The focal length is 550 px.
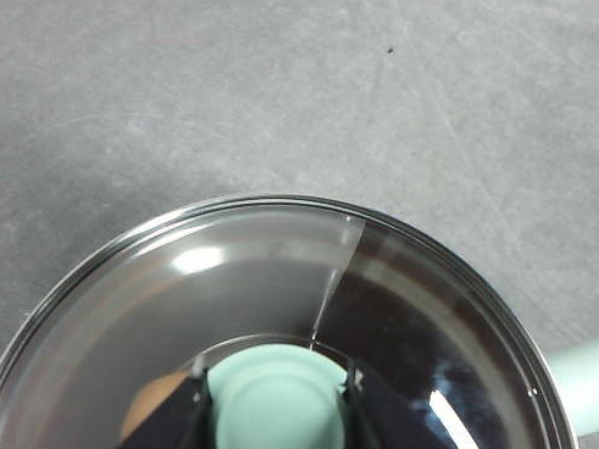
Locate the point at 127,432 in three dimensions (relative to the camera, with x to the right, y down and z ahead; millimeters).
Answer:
(-50, 61, 158)

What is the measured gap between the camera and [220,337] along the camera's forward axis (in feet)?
0.574

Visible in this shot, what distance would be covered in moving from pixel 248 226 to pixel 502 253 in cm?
21.8

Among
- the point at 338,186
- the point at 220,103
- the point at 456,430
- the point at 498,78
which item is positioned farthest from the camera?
the point at 498,78

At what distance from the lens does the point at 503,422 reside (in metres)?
0.157

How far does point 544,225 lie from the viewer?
35.2 centimetres

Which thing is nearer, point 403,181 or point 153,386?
point 153,386

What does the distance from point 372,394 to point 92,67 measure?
0.354m

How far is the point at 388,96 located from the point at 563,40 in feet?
0.474

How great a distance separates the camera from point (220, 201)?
17.2 centimetres

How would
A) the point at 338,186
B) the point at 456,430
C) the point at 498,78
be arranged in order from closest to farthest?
1. the point at 456,430
2. the point at 338,186
3. the point at 498,78

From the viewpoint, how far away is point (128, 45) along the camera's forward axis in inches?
15.64

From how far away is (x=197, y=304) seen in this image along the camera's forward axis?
0.567ft

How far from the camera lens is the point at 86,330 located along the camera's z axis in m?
0.159

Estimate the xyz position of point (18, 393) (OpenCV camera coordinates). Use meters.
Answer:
(-0.076, 0.046, 0.147)

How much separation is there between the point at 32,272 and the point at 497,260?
0.274m

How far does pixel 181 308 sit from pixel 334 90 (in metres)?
0.257

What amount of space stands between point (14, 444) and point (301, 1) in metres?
0.372

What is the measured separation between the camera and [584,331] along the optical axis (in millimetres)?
321

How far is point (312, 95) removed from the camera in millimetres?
388

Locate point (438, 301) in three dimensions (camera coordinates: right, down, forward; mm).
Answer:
(43, 24, 171)

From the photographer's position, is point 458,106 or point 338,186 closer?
point 338,186
